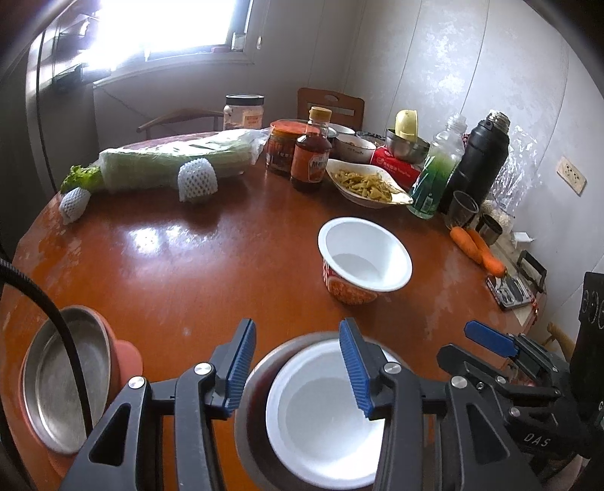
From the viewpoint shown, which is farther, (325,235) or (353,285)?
(325,235)

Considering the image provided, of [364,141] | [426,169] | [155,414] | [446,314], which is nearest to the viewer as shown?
[155,414]

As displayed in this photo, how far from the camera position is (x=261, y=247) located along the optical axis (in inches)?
11.48

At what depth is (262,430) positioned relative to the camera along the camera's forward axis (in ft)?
0.397

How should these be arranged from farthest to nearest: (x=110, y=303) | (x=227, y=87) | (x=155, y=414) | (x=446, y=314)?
(x=227, y=87)
(x=446, y=314)
(x=110, y=303)
(x=155, y=414)

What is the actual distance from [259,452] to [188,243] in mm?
251

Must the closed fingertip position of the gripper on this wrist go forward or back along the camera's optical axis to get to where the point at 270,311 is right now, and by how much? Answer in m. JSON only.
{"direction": "forward", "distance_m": 0.102}

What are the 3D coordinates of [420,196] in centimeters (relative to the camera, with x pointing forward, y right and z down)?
(40.2, 23.9, -13.4)

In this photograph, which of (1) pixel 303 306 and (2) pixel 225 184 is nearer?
(1) pixel 303 306

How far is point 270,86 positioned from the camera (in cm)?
104.8

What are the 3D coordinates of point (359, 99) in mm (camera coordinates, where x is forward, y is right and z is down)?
(1082, 350, -965)

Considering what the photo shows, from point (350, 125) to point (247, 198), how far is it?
1137mm

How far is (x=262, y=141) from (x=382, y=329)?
353 mm

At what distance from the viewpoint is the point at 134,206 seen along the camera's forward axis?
0.306 metres

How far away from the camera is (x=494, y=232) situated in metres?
0.396

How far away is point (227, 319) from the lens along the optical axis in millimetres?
216

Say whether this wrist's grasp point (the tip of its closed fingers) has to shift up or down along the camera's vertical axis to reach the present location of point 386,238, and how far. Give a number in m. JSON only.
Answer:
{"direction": "up", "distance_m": 0.065}

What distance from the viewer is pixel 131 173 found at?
0.950 ft

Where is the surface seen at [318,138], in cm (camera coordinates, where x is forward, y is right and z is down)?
(34.7, 3.1, -20.9)

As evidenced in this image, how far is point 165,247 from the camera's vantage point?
0.262 m

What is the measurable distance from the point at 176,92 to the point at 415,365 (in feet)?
4.779

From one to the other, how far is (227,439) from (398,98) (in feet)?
4.449

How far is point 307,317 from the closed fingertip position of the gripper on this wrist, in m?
0.107

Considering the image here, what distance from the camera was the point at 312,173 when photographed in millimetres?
376

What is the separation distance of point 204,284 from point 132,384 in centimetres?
18.3

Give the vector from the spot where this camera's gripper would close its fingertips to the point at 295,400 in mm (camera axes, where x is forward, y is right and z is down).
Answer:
(8, -3, 58)

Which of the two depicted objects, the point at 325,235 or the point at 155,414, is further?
the point at 325,235
